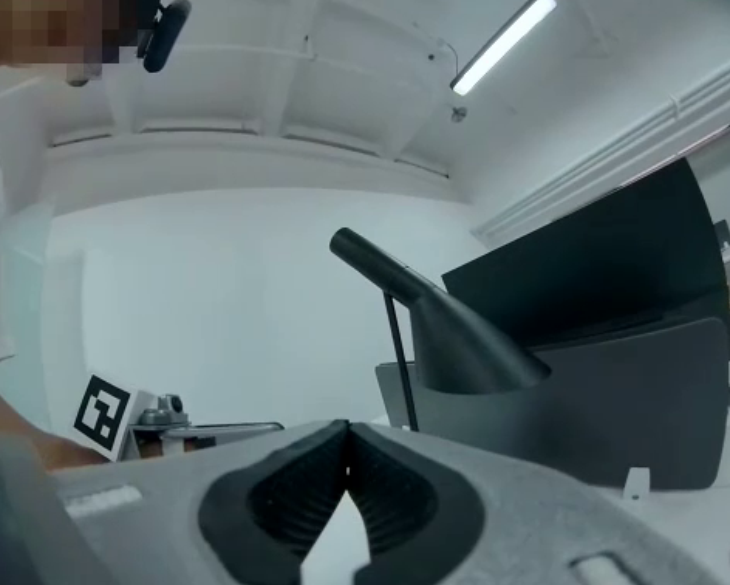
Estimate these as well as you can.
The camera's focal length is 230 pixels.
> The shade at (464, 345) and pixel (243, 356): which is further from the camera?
pixel (243, 356)
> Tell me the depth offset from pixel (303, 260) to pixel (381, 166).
113 centimeters
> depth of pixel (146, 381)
102 centimeters
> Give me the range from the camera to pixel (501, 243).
318 centimeters
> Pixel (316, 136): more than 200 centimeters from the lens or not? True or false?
true
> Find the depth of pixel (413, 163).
319 centimeters
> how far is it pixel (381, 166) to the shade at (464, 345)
317 centimeters
